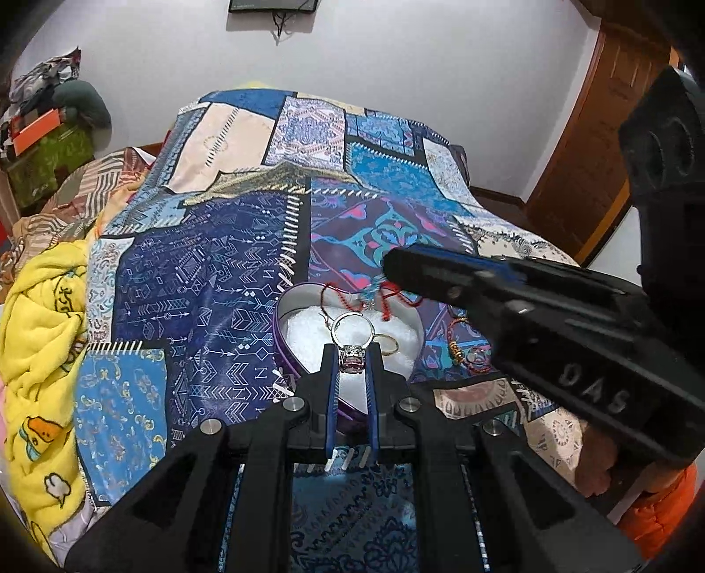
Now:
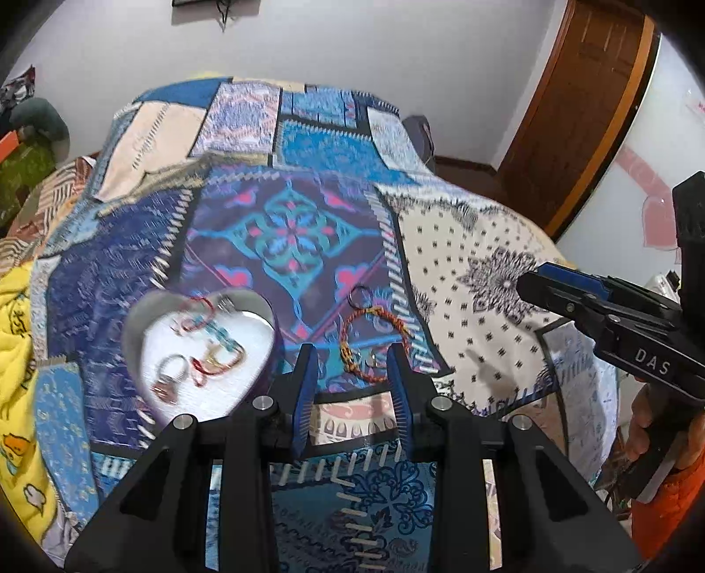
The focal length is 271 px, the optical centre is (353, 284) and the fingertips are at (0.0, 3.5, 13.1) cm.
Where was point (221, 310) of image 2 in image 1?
[365, 309]
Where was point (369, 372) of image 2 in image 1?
[471, 366]
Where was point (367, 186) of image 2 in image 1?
[447, 215]
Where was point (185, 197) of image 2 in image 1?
[293, 202]
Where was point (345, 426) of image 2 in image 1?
[459, 407]
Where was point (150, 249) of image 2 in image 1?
[268, 244]
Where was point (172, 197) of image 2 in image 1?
[278, 200]
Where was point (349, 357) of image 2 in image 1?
[458, 354]
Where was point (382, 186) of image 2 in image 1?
[456, 216]
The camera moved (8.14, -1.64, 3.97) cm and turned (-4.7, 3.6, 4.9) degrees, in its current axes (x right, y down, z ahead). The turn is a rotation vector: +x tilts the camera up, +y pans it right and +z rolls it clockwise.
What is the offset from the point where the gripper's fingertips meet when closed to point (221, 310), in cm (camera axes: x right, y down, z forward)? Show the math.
Match in image 1: (365, 309)
Lens distortion: too large to triangulate
Depth by eye ≈ 15.9 cm
Right of the camera ≈ -8.5 cm
Down from the camera ≈ 1.7 cm
From the fingertips = (right, down, depth) - fingertips = (-8.5, 1.7, 15.9) - (0.0, 3.5, 13.1) = (-8.5, -1.8, 2.8) cm
Is that point where the fingertips would close? no
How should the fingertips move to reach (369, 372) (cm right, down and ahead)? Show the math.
Match in image 1: (471, 366)
Lens distortion: too large to triangulate
Depth by eye ≈ 18.3 cm
Right of the camera ≈ 1.1 cm
Down from the camera ≈ 6.2 cm
From the fingertips = (right, down, depth) - fingertips = (1.1, 6.2, 18.3) - (0.0, 3.5, 13.1) = (1.1, 2.7, 5.2) cm
Is that point where the fingertips would close? no
